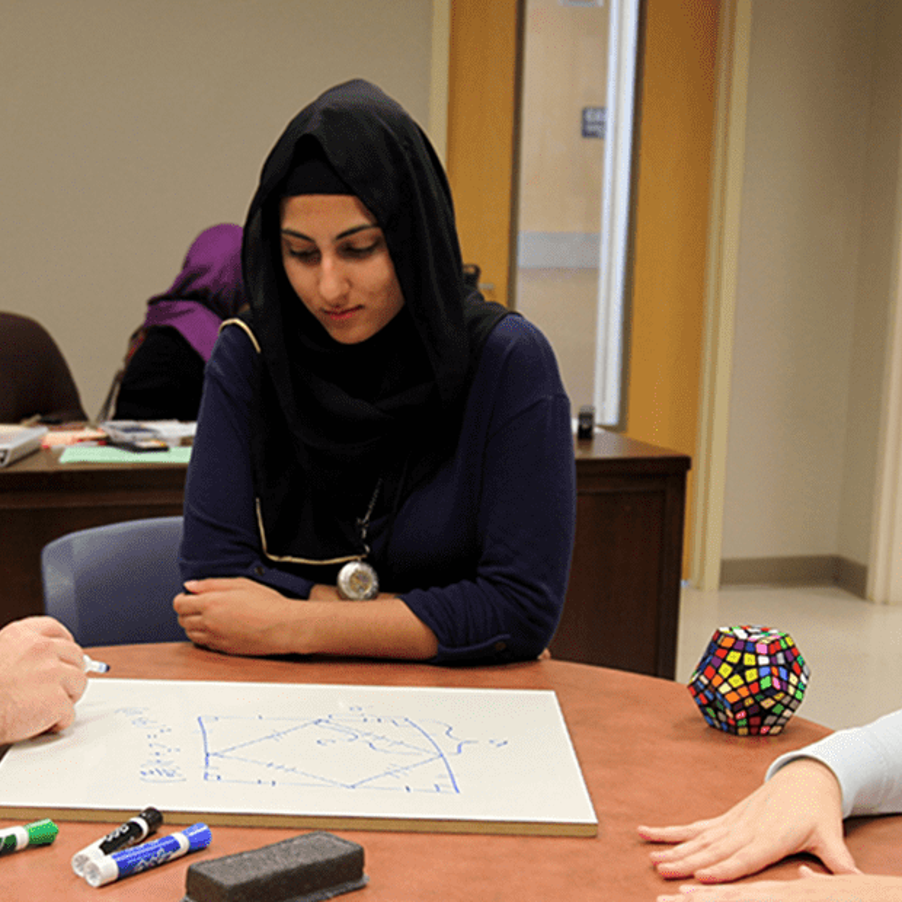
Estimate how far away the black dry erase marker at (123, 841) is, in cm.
100.8
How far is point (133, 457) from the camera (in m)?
3.09
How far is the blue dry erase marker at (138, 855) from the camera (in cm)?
97.4
